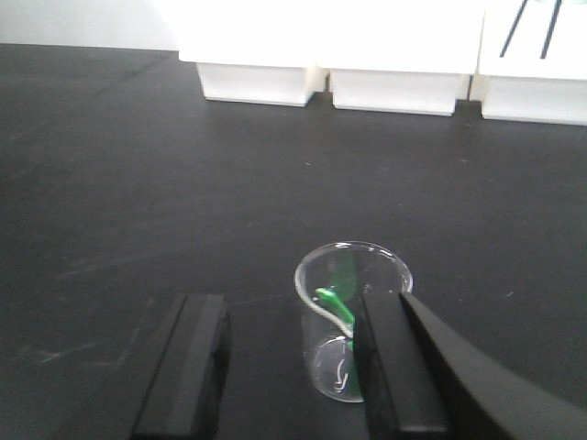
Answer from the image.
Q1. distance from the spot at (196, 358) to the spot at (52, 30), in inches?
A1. Roughly 37.2 in.

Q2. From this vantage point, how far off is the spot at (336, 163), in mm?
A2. That's 423 mm.

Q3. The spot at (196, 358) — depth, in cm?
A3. It's about 8.5 cm away.

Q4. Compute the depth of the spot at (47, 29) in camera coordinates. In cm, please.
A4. 85.2 cm or so.

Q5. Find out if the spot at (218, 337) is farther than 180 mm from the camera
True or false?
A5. False

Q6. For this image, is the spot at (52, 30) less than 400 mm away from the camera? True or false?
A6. False

